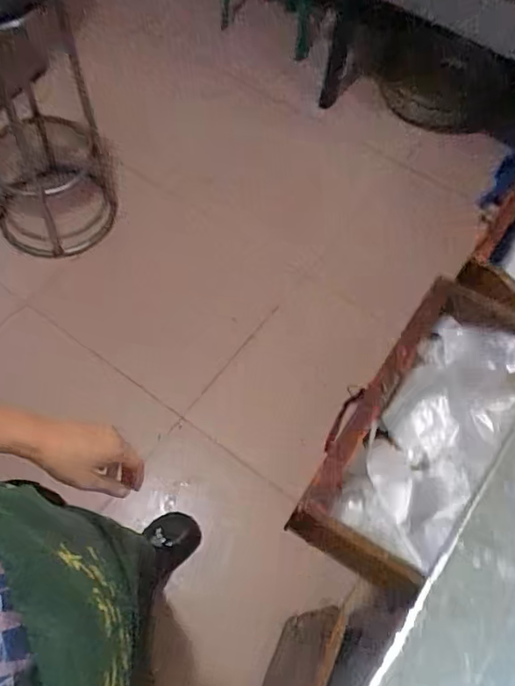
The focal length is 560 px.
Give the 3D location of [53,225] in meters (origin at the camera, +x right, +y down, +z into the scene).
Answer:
(-0.643, -0.369, 1.751)

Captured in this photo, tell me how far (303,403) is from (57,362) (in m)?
0.725

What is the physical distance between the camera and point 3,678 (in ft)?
0.811

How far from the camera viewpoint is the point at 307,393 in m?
1.482

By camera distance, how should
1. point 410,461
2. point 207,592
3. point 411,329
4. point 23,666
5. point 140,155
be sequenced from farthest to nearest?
point 140,155
point 207,592
point 411,329
point 410,461
point 23,666

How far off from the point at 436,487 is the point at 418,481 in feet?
0.098

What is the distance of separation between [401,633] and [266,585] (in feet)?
2.701

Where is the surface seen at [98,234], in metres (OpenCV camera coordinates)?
(-0.506, -0.341, 1.770)

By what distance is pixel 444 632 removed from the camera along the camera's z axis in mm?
547

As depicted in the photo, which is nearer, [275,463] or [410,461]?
[410,461]

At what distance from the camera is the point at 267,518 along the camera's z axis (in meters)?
1.360

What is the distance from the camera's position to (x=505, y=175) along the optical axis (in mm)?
929

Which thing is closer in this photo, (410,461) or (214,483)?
(410,461)

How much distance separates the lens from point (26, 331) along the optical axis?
166.7 cm

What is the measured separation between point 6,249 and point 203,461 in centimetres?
97.0

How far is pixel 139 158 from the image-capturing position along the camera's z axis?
177.0cm

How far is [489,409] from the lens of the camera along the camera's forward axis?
78.7 cm

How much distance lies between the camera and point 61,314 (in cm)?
170.9

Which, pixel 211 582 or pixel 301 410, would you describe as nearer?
pixel 211 582

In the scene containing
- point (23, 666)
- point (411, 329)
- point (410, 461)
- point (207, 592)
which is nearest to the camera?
point (23, 666)

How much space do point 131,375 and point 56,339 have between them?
10.93 inches

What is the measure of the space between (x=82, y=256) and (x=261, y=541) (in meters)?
1.067

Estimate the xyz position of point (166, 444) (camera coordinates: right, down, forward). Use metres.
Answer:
(-0.246, 0.274, 1.468)
